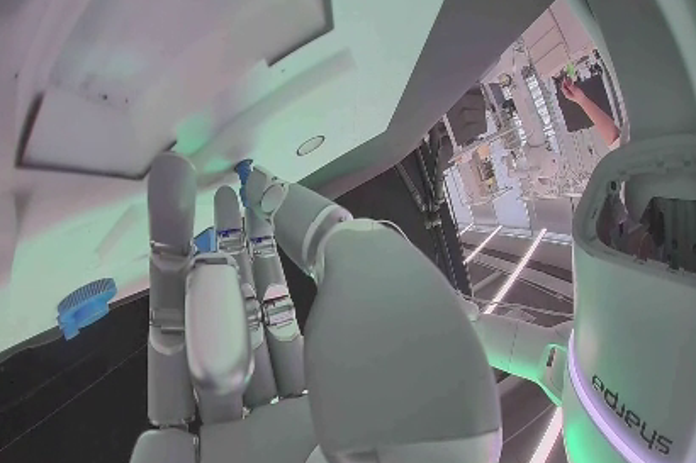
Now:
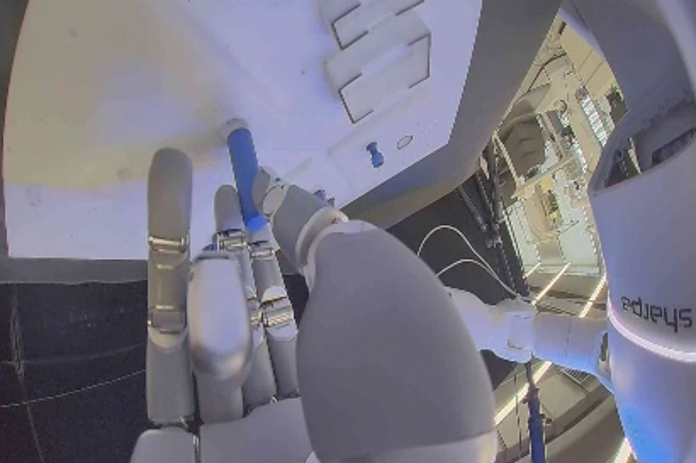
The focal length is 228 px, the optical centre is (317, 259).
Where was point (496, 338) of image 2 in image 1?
hidden
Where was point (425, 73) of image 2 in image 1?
[329, 22]
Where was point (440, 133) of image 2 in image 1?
[375, 122]
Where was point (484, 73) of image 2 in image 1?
[458, 41]
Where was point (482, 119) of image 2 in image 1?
[437, 101]
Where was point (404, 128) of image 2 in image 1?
[309, 126]
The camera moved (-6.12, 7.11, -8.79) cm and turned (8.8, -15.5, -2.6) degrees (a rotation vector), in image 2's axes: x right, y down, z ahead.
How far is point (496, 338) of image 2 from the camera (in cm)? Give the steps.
In image 1: hidden, so can't triangulate
Estimated depth ≈ 36.7 cm
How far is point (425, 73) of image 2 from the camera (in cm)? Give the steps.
In image 1: (329, 22)
Lens distortion: too large to triangulate
Estimated depth ≈ 13.3 cm
